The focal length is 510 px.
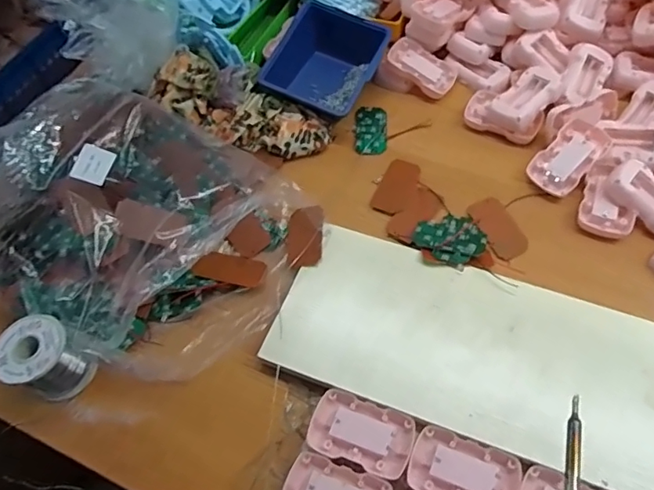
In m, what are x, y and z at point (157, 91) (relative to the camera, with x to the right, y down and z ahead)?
(-0.204, -0.184, 0.630)

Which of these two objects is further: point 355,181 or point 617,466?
point 355,181

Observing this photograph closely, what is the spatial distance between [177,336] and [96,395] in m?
0.09

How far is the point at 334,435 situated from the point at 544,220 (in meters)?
0.32

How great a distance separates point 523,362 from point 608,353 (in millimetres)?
75

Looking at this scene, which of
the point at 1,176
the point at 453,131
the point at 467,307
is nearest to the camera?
the point at 467,307

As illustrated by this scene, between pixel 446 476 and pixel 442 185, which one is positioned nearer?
pixel 446 476

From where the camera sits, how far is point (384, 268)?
51.7 cm

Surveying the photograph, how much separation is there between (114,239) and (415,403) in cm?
33.4

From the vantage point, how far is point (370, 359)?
1.550 ft

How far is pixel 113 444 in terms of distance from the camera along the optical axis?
1.589 feet

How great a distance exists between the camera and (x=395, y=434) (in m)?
0.44

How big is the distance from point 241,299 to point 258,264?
4.4 cm

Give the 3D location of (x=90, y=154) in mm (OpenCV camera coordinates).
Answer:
(-232, -89, 520)

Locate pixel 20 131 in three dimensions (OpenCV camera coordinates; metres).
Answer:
(-0.321, -0.120, 0.559)

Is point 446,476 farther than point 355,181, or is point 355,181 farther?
point 355,181

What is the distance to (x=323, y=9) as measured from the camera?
0.66 metres

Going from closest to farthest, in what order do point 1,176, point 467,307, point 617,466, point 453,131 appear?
point 617,466, point 467,307, point 1,176, point 453,131

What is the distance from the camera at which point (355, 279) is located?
514 mm

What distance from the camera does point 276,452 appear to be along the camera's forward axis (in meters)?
0.46

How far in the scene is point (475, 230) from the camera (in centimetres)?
53.2

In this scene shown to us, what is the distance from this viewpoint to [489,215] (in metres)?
0.55

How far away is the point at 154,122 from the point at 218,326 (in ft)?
0.78
